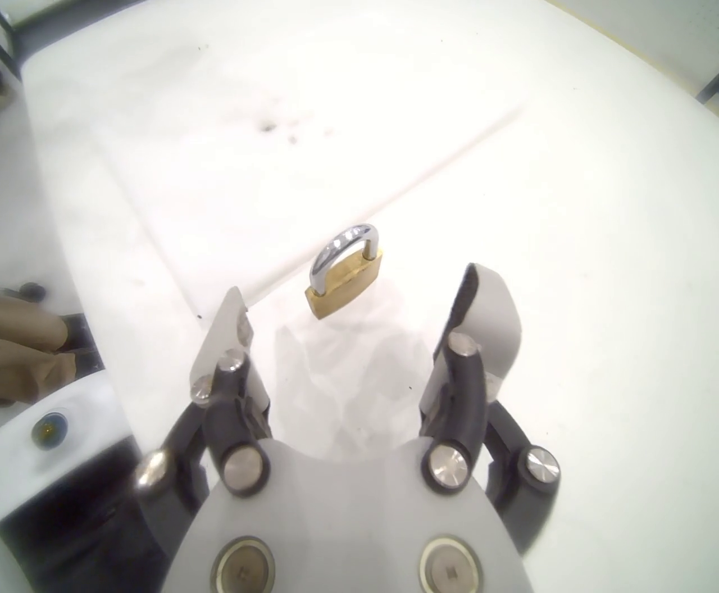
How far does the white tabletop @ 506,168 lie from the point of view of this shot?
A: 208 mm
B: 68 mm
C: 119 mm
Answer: A
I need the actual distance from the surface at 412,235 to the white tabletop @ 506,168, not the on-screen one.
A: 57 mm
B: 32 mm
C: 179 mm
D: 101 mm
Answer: D
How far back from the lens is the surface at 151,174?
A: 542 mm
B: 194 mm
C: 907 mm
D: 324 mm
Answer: B
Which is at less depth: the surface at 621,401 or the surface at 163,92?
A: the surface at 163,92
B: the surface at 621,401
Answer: B
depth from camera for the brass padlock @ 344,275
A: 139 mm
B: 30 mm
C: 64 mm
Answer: A
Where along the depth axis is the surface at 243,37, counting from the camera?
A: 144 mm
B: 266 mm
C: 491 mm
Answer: B
